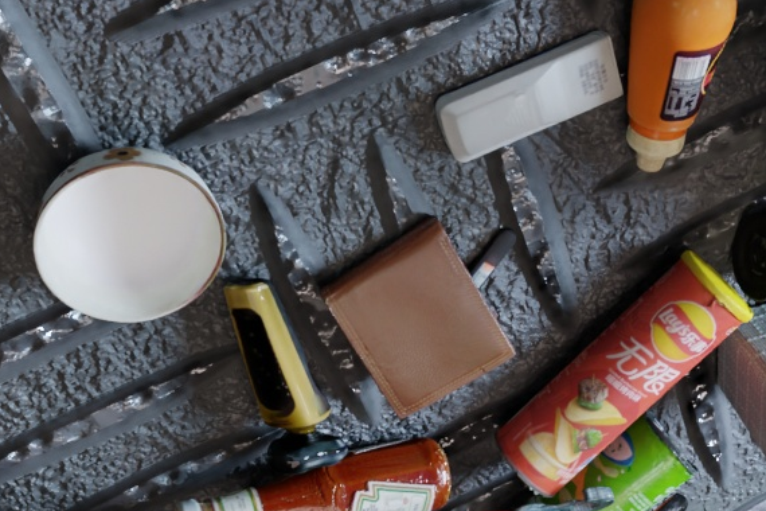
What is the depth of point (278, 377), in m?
0.840
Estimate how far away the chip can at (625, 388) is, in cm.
96.0
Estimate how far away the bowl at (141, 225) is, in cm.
76.5
